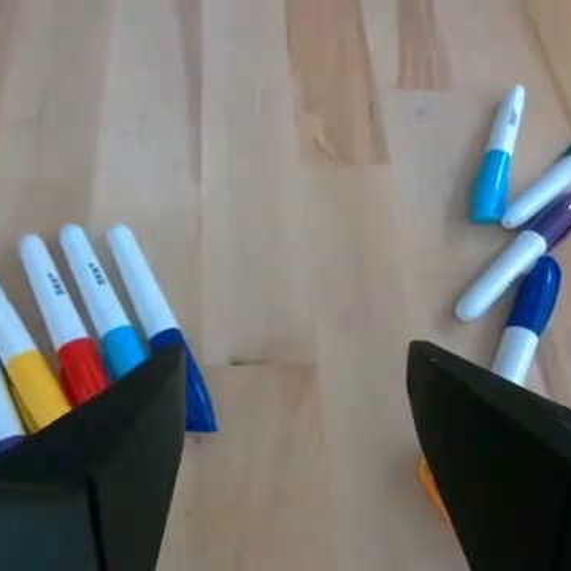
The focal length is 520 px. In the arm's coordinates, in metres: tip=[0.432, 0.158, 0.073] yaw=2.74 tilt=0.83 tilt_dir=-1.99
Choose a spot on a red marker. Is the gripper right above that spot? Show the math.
Red marker: at (83, 375)
Where the gripper would land: (282, 441)
Error right in the picture ≈ -0.068 m
Error up in the picture ≈ 0.019 m
Picture right, in the arm's axes = (cos(yaw), sin(yaw)) = (cos(2.74), sin(2.74)) = (-0.920, 0.391)
Picture up, in the arm's axes = (-sin(yaw), cos(yaw)) = (-0.391, -0.920)
Move = error right × picture right + error up × picture up = -0.068 × (-0.920, 0.391) + 0.019 × (-0.391, -0.920) = (0.055, -0.044) m
Goal = tip + move = (0.432, 0.158) + (0.055, -0.044) = (0.487, 0.114) m
Length of the move = √(0.055² + (-0.044)²) = 0.070 m
Lined up (within 0.02 m)? 0.070 ≥ 0.02, so no
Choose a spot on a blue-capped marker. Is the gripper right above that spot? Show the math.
Blue-capped marker: at (541, 284)
Where the gripper would land: (282, 441)
Error right in the picture ≈ 0.105 m
Error up in the picture ≈ 0.061 m
Picture right, in the arm's axes = (cos(yaw), sin(yaw)) = (cos(2.74), sin(2.74)) = (-0.920, 0.391)
Picture up, in the arm's axes = (-sin(yaw), cos(yaw)) = (-0.391, -0.920)
Move = error right × picture right + error up × picture up = 0.105 × (-0.920, 0.391) + 0.061 × (-0.391, -0.920) = (-0.120, -0.015) m
Goal = tip + move = (0.432, 0.158) + (-0.120, -0.015) = (0.312, 0.143) m
Length of the move = √((-0.120)² + (-0.015)²) = 0.121 m
Lined up (within 0.02 m)? 0.121 ≥ 0.02, so no
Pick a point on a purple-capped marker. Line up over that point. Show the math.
Purple-capped marker: at (563, 214)
Where the gripper would land: (282, 441)
Error right in the picture ≈ 0.124 m
Error up in the picture ≈ 0.095 m
Picture right, in the arm's axes = (cos(yaw), sin(yaw)) = (cos(2.74), sin(2.74)) = (-0.920, 0.391)
Picture up, in the arm's axes = (-sin(yaw), cos(yaw)) = (-0.391, -0.920)
Move = error right × picture right + error up × picture up = 0.124 × (-0.920, 0.391) + 0.095 × (-0.391, -0.920) = (-0.151, -0.039) m
Goal = tip + move = (0.432, 0.158) + (-0.151, -0.039) = (0.281, 0.119) m
Length of the move = √((-0.151)² + (-0.039)²) = 0.156 m
Lined up before the move (within 0.02 m)? 0.156 ≥ 0.02, so no
